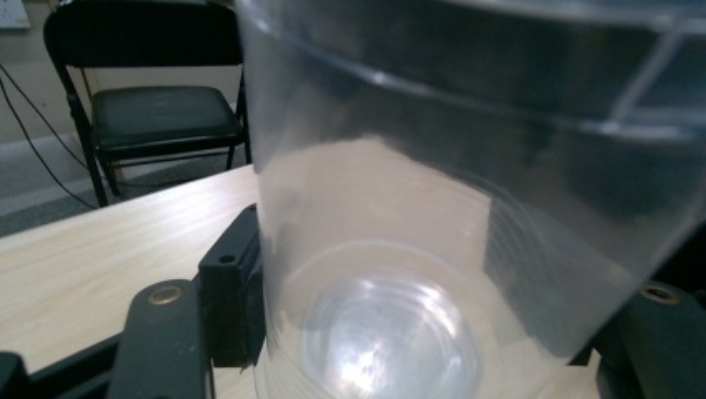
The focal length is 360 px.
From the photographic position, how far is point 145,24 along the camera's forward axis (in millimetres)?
797

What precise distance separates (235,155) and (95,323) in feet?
4.199

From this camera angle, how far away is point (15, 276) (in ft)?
0.990

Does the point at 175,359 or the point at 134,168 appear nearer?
the point at 175,359

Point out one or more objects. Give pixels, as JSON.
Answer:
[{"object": "clear plastic cup", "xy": [433, 250]}]

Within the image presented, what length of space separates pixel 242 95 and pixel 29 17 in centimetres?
59.9

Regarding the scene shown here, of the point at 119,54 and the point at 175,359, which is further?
the point at 119,54

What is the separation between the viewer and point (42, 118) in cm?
111.0

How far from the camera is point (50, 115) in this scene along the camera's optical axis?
113.0 centimetres

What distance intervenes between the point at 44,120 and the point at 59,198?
28.7 centimetres

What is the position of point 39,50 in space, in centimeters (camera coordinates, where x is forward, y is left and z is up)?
(104.4, 91.3, 43.5)

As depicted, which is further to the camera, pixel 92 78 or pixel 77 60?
pixel 92 78

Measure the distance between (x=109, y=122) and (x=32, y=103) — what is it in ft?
1.101

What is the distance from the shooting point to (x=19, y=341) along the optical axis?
0.854ft

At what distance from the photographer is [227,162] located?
4.631 ft

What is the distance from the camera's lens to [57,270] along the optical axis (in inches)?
12.29

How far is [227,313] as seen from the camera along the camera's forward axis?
2.89 inches

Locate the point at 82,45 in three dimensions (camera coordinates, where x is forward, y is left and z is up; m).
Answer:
(0.767, 0.580, 0.331)
